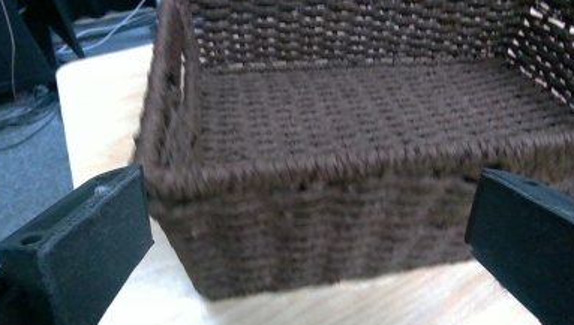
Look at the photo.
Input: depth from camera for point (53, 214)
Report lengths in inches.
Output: About 2.5 in from the camera.
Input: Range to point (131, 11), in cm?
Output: Point (131, 11) sits about 185.5 cm away.
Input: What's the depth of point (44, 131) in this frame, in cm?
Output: That's 120.6 cm.
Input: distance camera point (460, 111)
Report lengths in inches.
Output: Roughly 13.1 in.
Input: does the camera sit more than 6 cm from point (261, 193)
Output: yes
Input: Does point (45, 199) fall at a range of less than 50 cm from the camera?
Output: no
